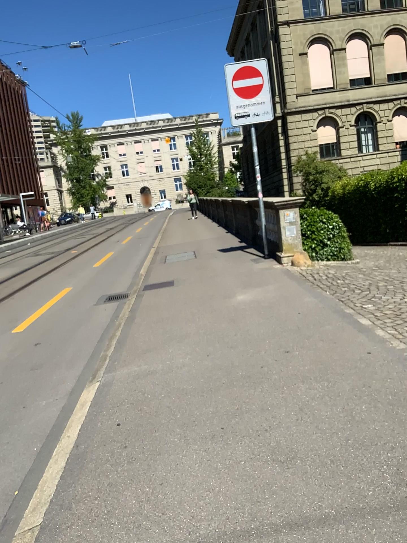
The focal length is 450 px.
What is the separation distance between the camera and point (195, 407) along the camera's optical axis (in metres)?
3.06

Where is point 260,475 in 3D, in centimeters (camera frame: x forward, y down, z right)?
(223, 101, 28)

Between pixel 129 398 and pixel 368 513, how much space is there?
189cm

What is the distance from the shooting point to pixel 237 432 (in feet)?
8.71

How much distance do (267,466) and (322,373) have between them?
3.62 ft

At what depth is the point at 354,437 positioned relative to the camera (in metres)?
2.43

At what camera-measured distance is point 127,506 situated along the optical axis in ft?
7.11

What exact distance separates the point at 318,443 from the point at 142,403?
4.34ft

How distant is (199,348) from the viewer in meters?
4.12

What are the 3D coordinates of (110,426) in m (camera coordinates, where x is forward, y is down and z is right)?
(2.97, 1.02, -0.62)

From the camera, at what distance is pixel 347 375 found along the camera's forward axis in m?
3.13

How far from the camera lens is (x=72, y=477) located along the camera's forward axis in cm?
250

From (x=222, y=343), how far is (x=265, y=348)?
44 cm

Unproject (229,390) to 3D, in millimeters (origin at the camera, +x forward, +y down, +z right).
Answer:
(3230, 855, 175)

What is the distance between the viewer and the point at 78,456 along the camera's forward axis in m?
2.70

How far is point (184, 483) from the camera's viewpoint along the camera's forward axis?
7.43 feet
